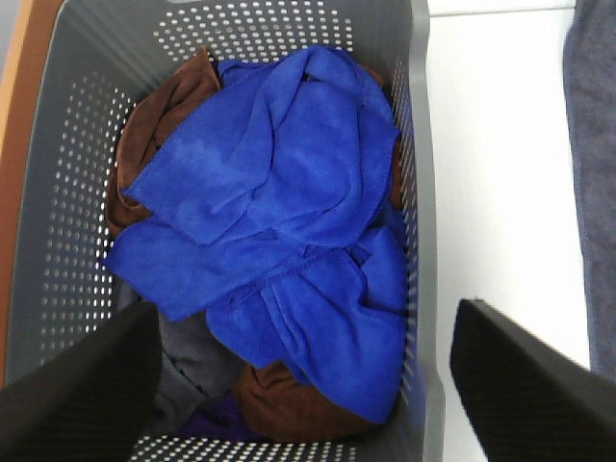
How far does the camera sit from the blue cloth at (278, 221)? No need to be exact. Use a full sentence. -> As far as I can tell, the blue cloth at (278, 221) is 389 mm from the camera.
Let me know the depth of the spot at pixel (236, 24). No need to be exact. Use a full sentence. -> The distance between the lens and the spot at pixel (236, 24) is 402 mm.
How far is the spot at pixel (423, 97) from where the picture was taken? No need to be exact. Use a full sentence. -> The camera's distance to the spot at pixel (423, 97) comes out to 294 mm.
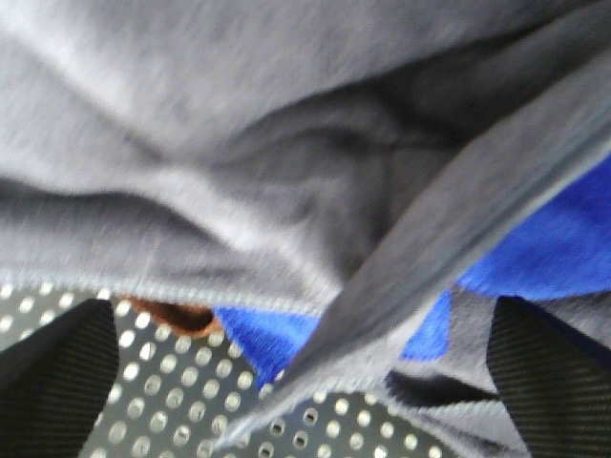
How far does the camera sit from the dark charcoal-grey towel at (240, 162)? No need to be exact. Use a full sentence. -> As far as I can tell, the dark charcoal-grey towel at (240, 162) is 118 mm from the camera.
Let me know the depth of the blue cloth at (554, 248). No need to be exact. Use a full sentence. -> The distance between the lens and the blue cloth at (554, 248) is 127 mm.
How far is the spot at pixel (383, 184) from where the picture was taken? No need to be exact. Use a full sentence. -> The camera's distance to the spot at pixel (383, 184) comes out to 140 mm.
